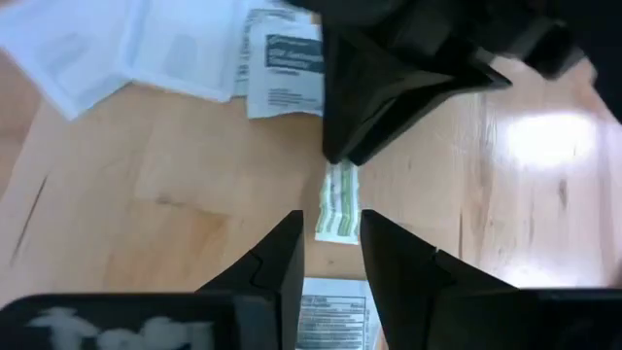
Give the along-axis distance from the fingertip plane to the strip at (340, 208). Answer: 5.3 cm
